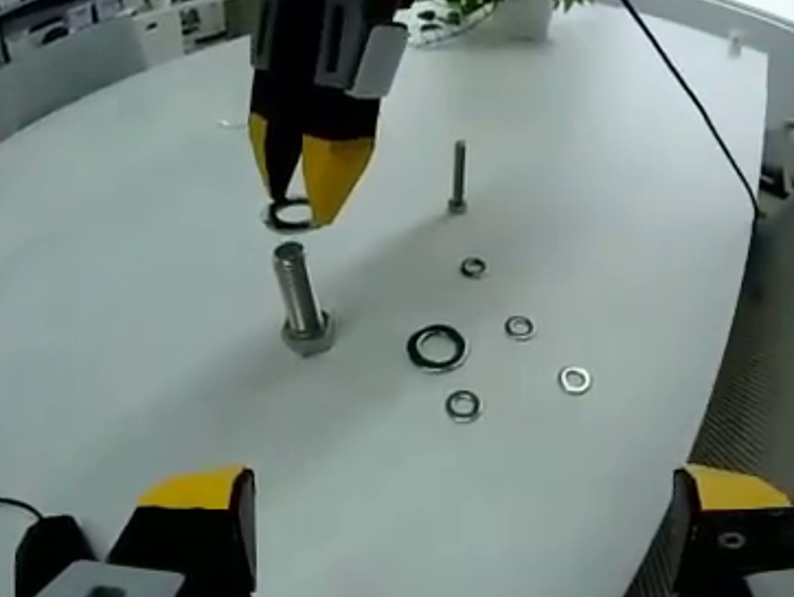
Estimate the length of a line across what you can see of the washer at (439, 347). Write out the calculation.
Physical size ≈ 3.5 cm
Edges: (406, 347), (466, 347)
Size in pixels = 466 - 406 = 60 px
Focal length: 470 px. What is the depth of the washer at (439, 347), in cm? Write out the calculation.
Distance = focal length * physical size / size in pixels = 470 * 3.5 / 60 = 27.4 cm
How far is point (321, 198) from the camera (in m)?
0.196
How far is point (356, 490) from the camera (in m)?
0.200
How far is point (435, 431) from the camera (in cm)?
22.8
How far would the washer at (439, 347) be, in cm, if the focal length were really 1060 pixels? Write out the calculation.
Distance = focal length * physical size / size in pixels = 1060 * 3.5 / 60 = 61.8 cm
